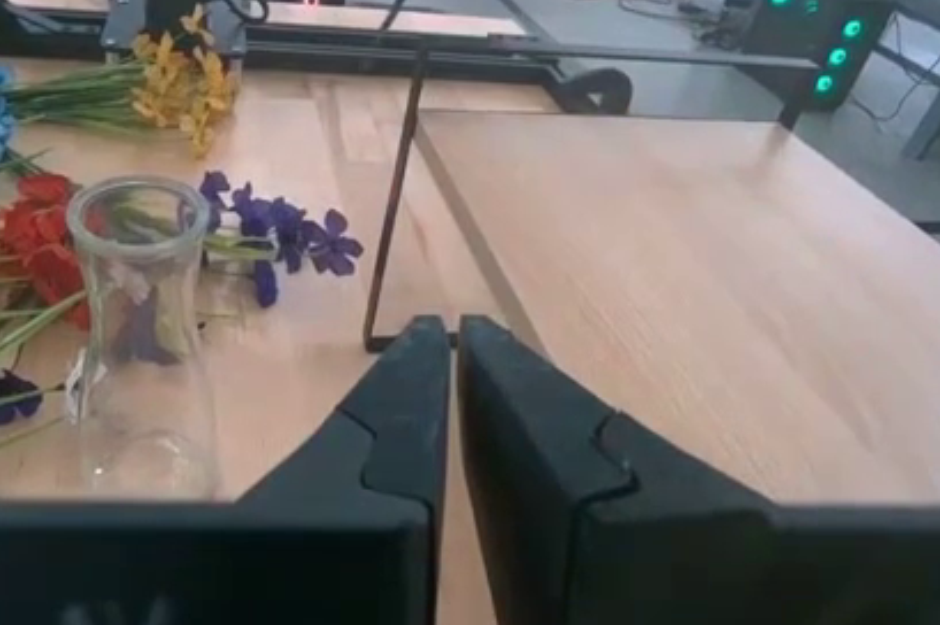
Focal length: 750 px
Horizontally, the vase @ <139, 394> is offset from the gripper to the left.
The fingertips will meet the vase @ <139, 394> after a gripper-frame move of 3.9 inches to the left, 3.9 inches down and 5.7 inches forward.
